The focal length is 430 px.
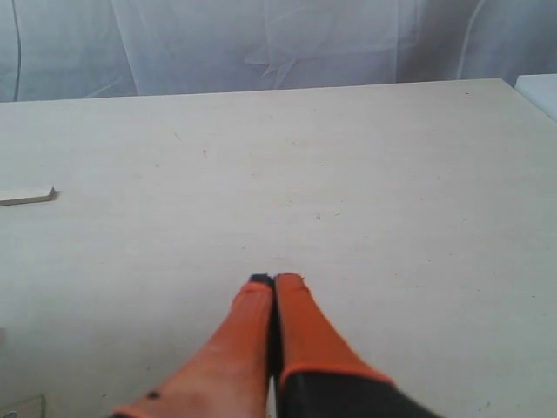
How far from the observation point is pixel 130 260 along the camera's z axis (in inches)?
14.89

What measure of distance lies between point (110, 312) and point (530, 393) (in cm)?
29.6

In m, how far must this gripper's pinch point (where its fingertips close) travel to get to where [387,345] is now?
0.21

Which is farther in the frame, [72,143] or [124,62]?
[124,62]

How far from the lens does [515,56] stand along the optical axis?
2.423ft

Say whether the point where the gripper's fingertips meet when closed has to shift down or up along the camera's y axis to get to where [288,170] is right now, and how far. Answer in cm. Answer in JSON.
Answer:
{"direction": "up", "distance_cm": 5.5}

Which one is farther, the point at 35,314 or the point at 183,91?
the point at 183,91

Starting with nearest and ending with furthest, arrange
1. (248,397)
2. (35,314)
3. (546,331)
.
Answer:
(248,397) → (546,331) → (35,314)

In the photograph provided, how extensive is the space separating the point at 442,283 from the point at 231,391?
1.028 ft

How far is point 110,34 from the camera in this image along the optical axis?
28.60 inches

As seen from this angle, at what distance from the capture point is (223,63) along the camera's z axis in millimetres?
748

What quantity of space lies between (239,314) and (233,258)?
28.7 centimetres

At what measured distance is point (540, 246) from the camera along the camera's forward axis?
37.0cm

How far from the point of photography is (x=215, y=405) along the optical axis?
60 millimetres

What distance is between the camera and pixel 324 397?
0.06m

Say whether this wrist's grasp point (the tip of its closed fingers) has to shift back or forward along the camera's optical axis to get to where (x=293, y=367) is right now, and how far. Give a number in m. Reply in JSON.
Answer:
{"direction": "back", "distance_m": 0.046}

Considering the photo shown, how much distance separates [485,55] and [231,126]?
0.47m

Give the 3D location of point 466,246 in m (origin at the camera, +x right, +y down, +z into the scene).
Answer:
(0.164, 0.048, 0.375)

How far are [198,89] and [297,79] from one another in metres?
0.18

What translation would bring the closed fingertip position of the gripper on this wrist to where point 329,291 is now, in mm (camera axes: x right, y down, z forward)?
(42, 48, 221)

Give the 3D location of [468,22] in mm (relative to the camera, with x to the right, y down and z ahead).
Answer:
(312, -274, 706)

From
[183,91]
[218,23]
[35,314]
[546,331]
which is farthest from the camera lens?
[183,91]

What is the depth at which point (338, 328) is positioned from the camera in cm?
31.4

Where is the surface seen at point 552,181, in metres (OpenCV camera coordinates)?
(0.281, -0.009, 0.443)

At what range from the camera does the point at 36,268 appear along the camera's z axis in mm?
375

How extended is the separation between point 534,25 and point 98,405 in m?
0.80

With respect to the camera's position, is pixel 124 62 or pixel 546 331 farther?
pixel 124 62
